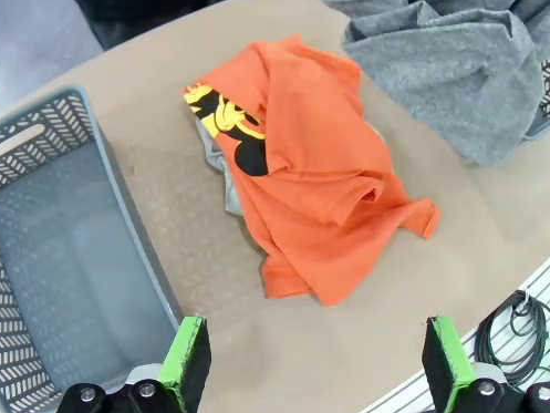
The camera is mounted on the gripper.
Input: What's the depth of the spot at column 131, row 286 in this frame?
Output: 45.7 cm.
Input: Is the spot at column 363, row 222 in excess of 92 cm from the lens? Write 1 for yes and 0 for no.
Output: 0
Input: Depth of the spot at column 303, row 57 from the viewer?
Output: 48.9 cm.
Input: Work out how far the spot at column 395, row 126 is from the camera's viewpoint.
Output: 53.7 cm.
